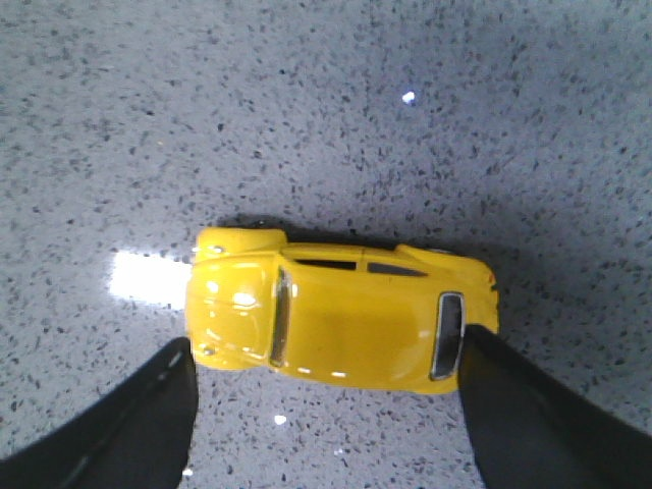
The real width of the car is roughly 42 mm.
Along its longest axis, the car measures 98 mm.
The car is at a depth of 146 mm.
